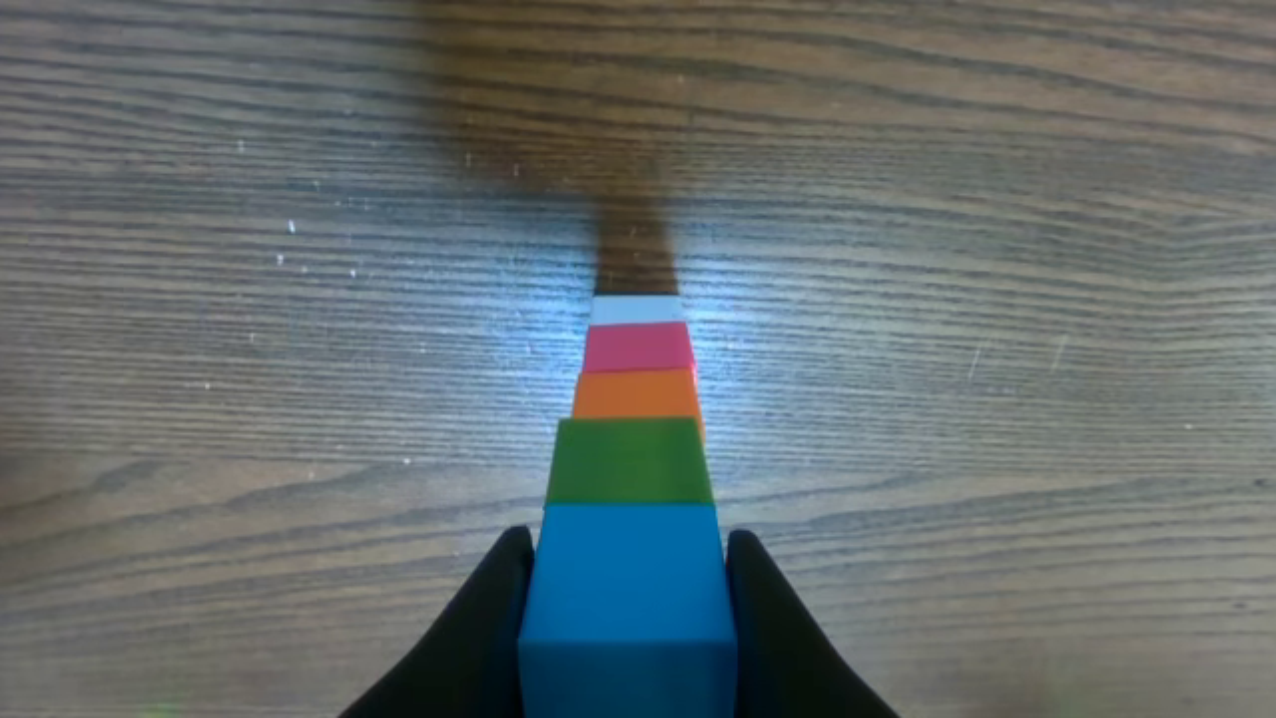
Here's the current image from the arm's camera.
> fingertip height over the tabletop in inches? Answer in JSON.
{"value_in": 4.2}
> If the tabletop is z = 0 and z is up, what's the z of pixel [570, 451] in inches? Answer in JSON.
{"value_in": 3.7}
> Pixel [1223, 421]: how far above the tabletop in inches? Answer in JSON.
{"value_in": 0.0}
